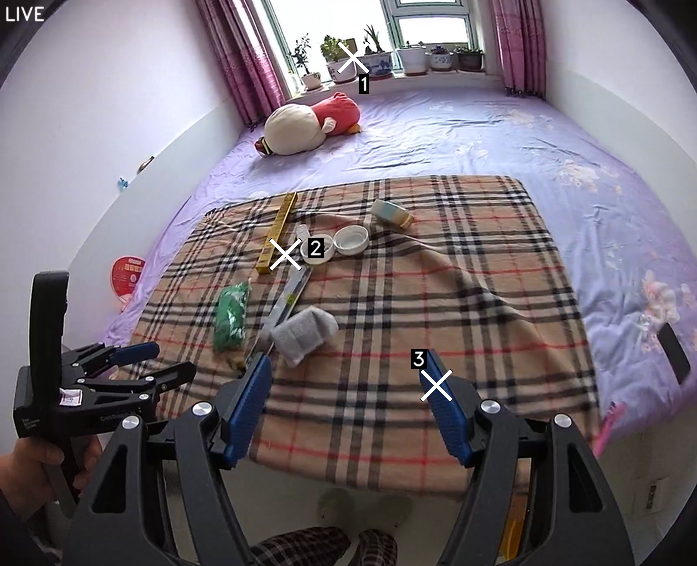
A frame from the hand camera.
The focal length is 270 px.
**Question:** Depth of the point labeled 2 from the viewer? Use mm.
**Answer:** 332 mm

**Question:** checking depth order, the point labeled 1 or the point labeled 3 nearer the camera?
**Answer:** the point labeled 3

